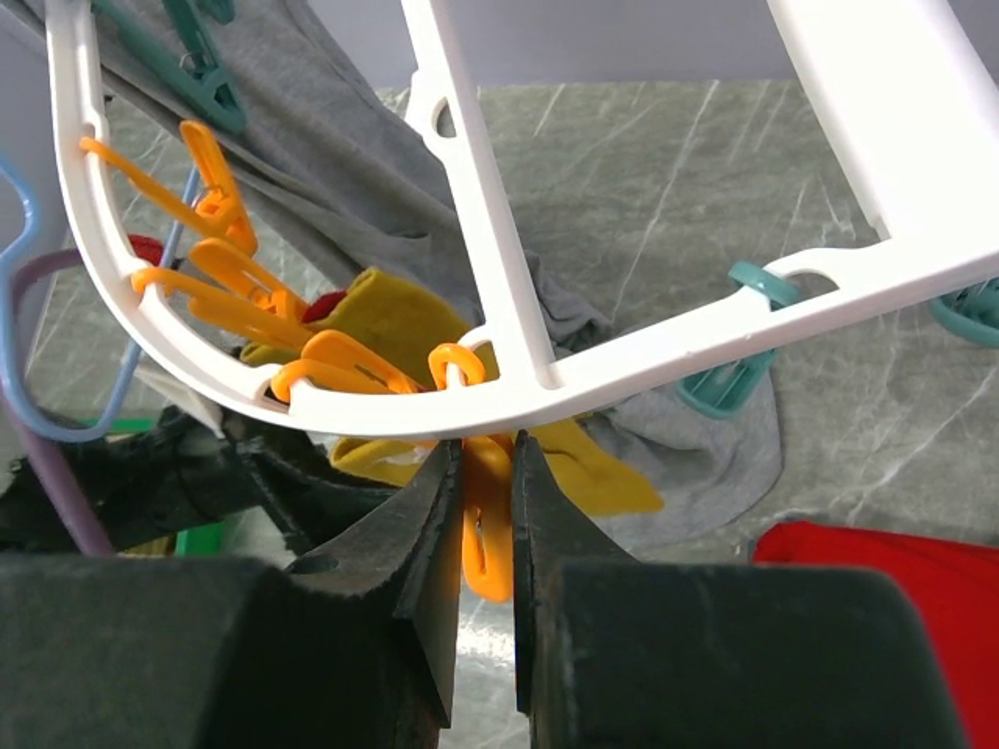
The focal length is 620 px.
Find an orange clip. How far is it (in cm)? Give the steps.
Location: (213, 256)
Endpoints: (198, 243), (300, 320)
Apparent span = √((300 − 198)² + (320 − 243)²) = 128 px
True span ≈ 4.2 cm
Depth = focal length × true span / apparent span = 620 × 4.2 / 128 = 20.3 cm
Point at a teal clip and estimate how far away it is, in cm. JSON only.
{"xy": [195, 77], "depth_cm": 25.3}
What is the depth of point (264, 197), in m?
0.339
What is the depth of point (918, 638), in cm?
3.1
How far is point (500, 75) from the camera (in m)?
0.640
